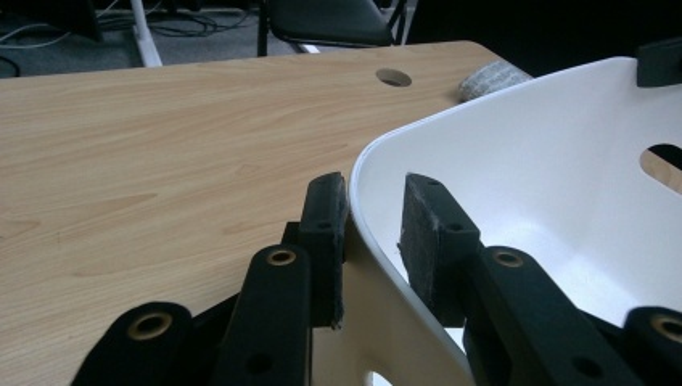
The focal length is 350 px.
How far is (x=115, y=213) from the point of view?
24.7 centimetres

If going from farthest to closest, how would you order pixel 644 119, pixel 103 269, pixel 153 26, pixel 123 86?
1. pixel 153 26
2. pixel 123 86
3. pixel 644 119
4. pixel 103 269

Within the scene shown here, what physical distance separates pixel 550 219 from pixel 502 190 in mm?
66

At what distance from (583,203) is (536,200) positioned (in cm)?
3.9

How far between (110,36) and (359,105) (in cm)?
171.9

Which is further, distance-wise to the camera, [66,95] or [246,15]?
[246,15]

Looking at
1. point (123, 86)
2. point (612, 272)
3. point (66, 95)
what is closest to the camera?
point (612, 272)

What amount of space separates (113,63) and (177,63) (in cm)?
24.6

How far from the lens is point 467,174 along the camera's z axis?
20.9 centimetres

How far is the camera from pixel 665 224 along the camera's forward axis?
9.48 inches

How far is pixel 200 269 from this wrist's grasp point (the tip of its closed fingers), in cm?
15.8

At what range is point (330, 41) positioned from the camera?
99.4 centimetres

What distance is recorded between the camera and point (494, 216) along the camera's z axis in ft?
0.831

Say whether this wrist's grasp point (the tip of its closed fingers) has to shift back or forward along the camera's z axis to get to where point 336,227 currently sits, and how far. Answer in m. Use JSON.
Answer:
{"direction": "back", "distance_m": 0.033}

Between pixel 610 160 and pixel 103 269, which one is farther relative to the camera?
pixel 610 160

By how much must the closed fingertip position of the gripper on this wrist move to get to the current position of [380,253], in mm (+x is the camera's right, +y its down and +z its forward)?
(0, 7, -29)

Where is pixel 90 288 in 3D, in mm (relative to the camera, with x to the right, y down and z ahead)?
(-149, 57, 207)

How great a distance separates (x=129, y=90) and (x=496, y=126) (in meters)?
0.341

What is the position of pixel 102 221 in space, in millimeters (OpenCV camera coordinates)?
(-165, 19, 240)

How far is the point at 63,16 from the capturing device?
1295 millimetres

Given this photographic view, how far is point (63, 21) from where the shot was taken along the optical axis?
1.309m

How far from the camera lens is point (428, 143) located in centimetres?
16.6

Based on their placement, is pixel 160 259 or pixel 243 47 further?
pixel 243 47

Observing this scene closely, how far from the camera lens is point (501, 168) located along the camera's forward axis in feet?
0.750

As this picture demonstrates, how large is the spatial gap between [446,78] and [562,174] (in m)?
0.283

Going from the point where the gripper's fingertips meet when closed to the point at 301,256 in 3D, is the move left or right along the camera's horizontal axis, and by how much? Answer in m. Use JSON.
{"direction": "left", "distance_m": 0.018}

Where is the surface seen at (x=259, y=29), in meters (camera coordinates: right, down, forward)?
(-0.241, -0.487, 1.031)
